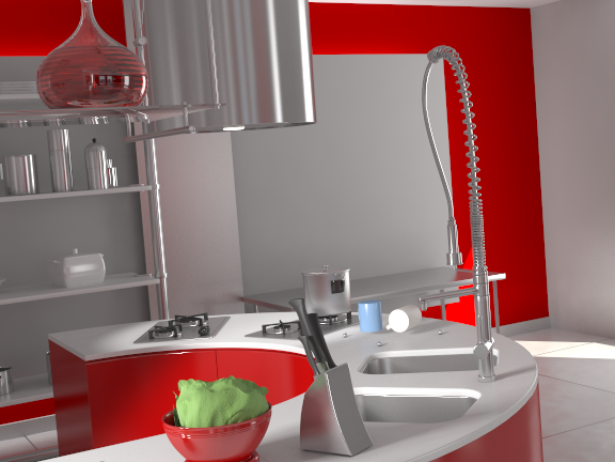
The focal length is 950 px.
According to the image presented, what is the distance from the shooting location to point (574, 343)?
6951mm

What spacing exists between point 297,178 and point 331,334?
2.91m

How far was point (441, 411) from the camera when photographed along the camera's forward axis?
8.26ft

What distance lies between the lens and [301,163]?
20.5 ft

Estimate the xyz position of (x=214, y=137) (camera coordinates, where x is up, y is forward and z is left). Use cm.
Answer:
(58, 591, 57)

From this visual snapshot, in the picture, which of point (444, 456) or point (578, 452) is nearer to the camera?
point (444, 456)

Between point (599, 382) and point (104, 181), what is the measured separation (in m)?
3.20

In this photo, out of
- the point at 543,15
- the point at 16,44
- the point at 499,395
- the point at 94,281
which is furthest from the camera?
the point at 543,15

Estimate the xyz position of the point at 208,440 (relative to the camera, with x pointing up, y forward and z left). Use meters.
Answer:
(-0.42, 1.92, 0.19)

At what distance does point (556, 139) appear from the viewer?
7339 mm

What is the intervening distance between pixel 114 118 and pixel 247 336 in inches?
65.6

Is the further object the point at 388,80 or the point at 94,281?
the point at 388,80

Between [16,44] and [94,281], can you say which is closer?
[94,281]

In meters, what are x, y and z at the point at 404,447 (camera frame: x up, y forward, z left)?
(-0.47, 2.04, -0.21)

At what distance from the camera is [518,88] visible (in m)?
7.43

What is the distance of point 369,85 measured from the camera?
6.47m

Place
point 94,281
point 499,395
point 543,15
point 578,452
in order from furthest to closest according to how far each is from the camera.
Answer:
point 543,15, point 94,281, point 578,452, point 499,395

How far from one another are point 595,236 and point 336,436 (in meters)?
5.48

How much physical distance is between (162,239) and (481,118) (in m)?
2.94

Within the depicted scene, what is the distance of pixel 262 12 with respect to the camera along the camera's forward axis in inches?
133

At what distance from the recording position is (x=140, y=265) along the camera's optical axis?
5.81 m

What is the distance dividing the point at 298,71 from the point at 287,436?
65.1 inches

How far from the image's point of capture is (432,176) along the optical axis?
6730 mm
